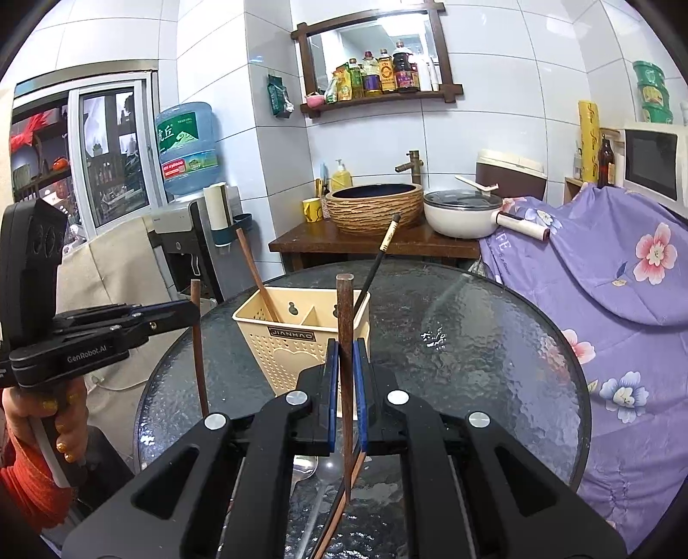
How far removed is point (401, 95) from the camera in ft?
3.007

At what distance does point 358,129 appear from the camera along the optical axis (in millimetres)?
1136

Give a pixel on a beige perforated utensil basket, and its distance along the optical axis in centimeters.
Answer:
(297, 344), 26.1 centimeters

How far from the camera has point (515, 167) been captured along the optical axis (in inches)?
30.15

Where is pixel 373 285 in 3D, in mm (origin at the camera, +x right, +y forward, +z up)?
(71, 628, -18)

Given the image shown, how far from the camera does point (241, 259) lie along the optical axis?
44.32 inches

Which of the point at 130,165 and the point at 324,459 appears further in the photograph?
the point at 130,165

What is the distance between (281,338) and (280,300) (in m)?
0.076

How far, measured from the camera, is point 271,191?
1.042 m

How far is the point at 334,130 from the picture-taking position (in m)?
1.179

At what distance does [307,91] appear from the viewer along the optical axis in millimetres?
1095

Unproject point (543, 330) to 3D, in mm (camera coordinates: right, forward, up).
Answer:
(368, 379, -96)

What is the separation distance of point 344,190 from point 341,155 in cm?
25.8

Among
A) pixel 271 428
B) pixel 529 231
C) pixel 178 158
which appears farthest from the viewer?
pixel 178 158

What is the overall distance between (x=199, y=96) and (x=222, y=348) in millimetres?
1170

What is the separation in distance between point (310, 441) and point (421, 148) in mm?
1252

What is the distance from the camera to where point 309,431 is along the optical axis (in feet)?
0.217

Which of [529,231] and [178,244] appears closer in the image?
[529,231]
